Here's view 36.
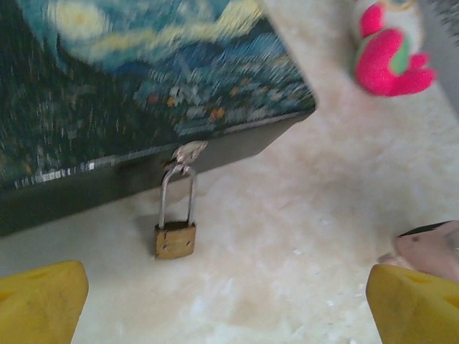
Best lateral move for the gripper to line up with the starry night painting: left.
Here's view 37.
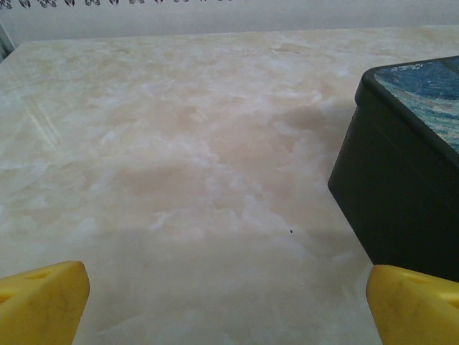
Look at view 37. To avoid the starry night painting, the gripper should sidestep left.
